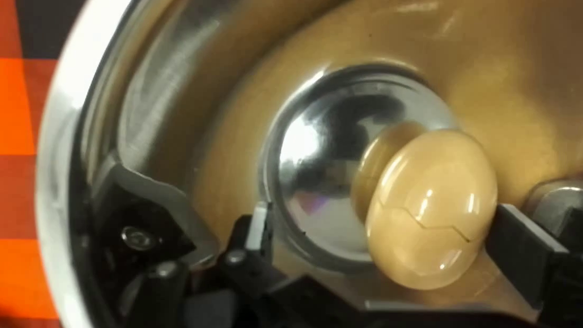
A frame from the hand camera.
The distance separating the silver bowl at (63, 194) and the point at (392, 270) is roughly 11.0 cm.
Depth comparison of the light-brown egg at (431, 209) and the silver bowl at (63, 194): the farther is the light-brown egg.
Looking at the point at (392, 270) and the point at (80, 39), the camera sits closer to the point at (80, 39).
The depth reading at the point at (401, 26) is 15.6 cm.
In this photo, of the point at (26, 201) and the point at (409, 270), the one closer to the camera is the point at (409, 270).
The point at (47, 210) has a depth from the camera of 10.3 cm.
